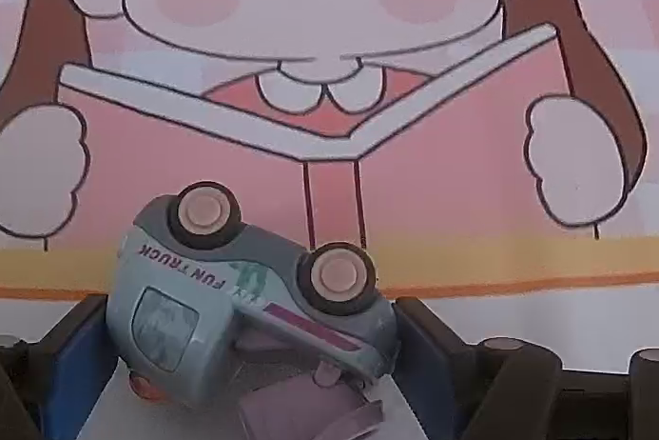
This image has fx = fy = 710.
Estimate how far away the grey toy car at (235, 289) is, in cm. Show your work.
Real size ≈ 4.8 cm
Endpoints: (107, 308), (373, 270)
Apparent size = √((373 − 107)² + (308 − 270)²) = 269 px
Depth = focal length × real size / apparent size = 710 × 4.8 / 269 = 12.7 cm
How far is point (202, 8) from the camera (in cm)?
23.6
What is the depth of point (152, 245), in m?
0.127
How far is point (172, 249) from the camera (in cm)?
12.6
